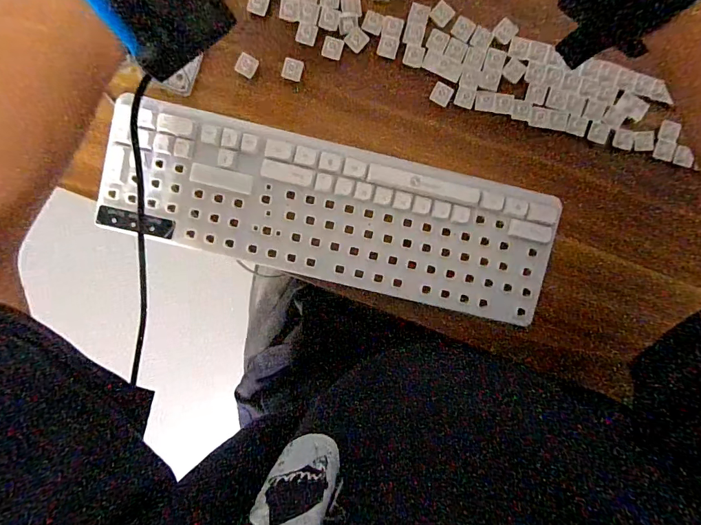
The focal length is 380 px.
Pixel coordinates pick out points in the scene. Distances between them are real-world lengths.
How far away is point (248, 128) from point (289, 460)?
0.907 ft

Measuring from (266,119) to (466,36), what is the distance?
0.198 m

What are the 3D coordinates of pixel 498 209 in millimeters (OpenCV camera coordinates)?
(137, -50, 358)

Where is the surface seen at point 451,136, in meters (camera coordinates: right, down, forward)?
(0.095, -0.119, 0.364)

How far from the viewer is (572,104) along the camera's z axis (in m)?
0.350

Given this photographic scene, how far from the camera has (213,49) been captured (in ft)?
1.151

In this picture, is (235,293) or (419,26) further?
(235,293)

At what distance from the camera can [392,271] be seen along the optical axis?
36.4 centimetres

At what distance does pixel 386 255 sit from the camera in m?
0.363

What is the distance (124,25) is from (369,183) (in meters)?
0.210

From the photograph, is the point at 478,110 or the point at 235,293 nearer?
the point at 478,110

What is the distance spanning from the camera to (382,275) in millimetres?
365

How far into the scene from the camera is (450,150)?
0.368 m

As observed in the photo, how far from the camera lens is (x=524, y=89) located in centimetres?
35.2

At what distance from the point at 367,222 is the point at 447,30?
0.615ft

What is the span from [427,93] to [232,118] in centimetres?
18.0

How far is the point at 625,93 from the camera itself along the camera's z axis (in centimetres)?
35.3

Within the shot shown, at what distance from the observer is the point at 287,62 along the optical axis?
0.348 m

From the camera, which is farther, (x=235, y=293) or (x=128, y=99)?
(x=235, y=293)

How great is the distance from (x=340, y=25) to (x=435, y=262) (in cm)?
23.1

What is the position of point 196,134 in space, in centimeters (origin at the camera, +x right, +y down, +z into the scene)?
(-14.0, -11.7, 35.2)
